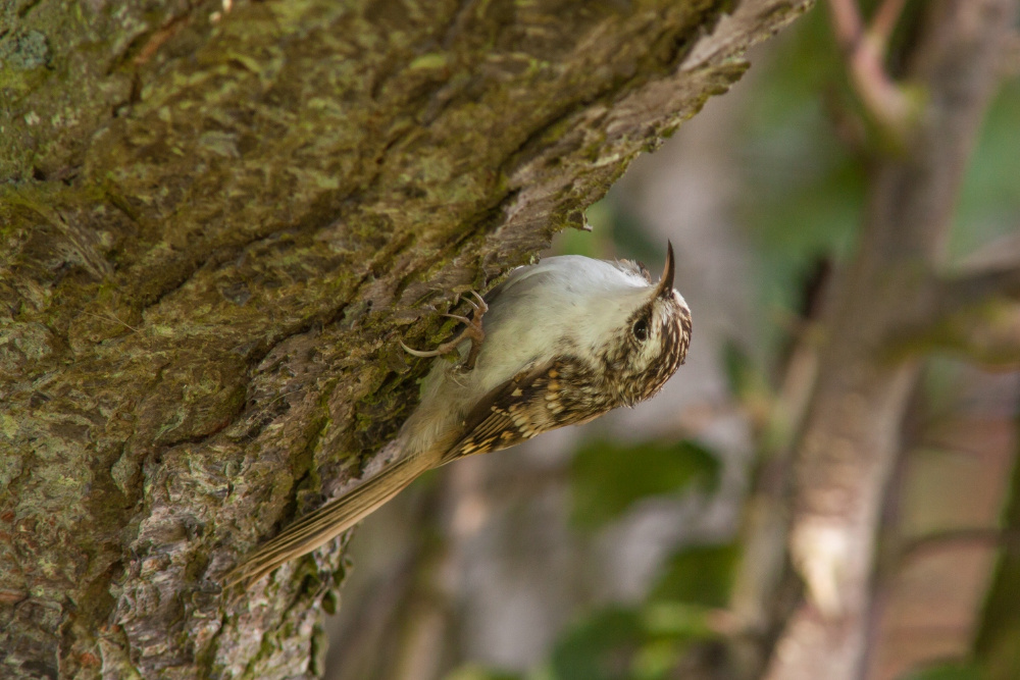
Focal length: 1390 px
Question: The blurred green leaf at (634, 475) — depth? No need to be exact. Spell it out.
Answer: four hundred seventy-three millimetres

Question: Give me the depth of the spot at pixel (346, 248). No need to be exact. Spell it out.
Answer: two hundred thirty-two millimetres

Question: Depth reading at the spot at pixel (735, 0)? No need to be exact. Spell it out.
Answer: two hundred twelve millimetres

